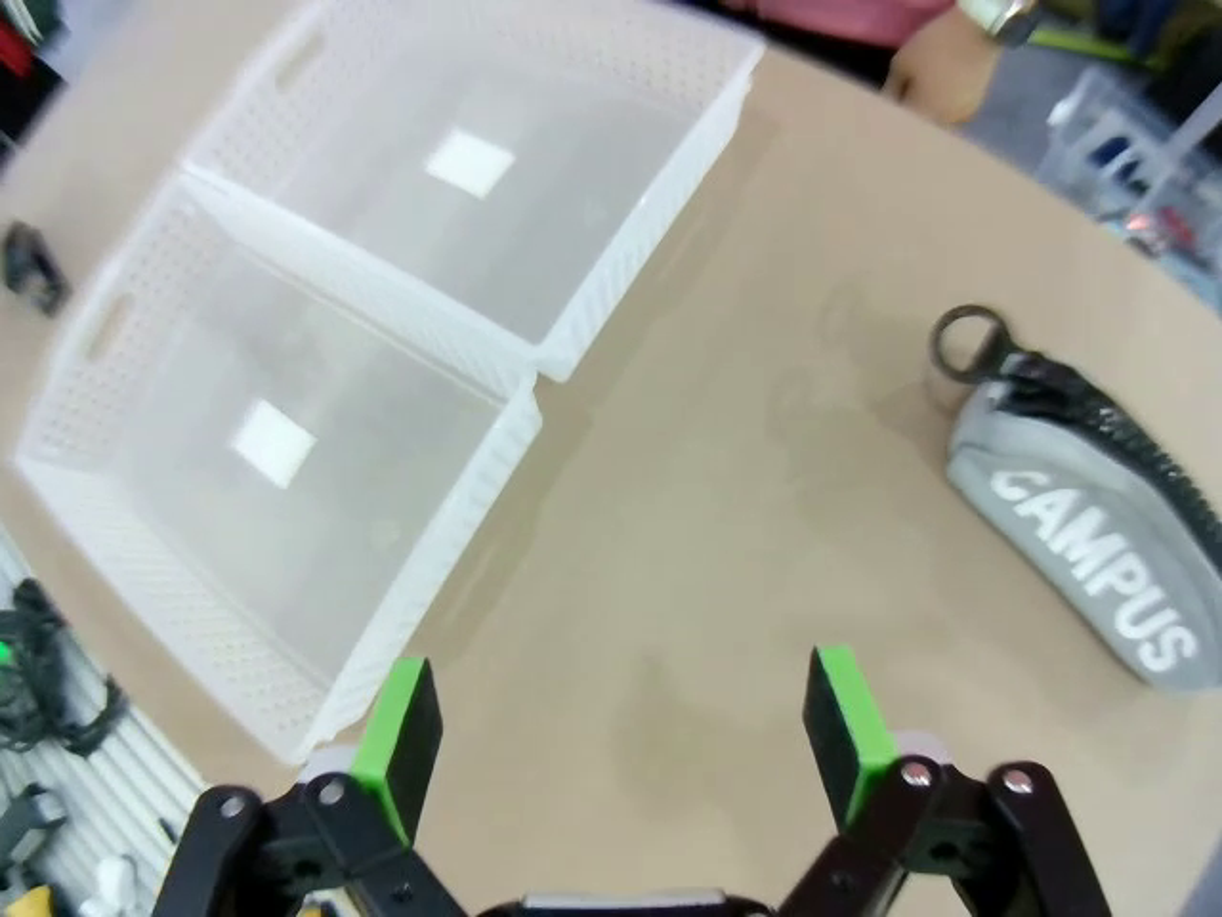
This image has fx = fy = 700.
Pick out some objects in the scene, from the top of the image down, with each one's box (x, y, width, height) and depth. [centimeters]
- white plastic basket: [187, 0, 577, 380]; 39.8 cm
- clear plastic bin: [1039, 69, 183, 240]; 123.8 cm
- white plastic basket: [15, 185, 525, 577]; 38.0 cm
- gray pencil case: [930, 306, 292, 386]; 26.7 cm

